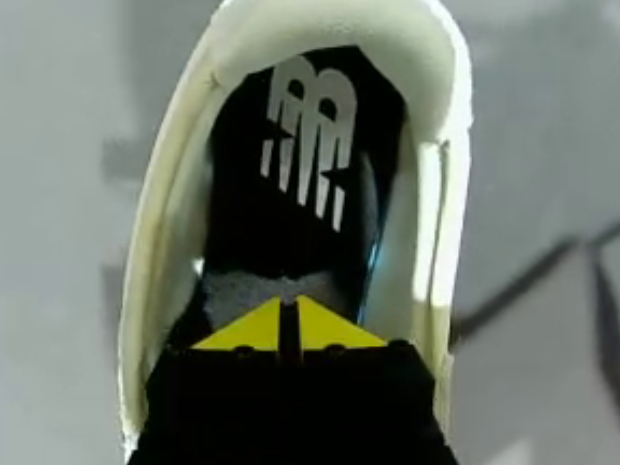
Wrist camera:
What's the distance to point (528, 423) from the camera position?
about 0.232 m
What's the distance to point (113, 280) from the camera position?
about 0.188 m
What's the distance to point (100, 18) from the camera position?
about 0.162 m
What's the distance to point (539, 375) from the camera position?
about 0.224 m
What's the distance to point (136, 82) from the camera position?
about 0.170 m
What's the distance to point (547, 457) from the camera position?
about 0.243 m
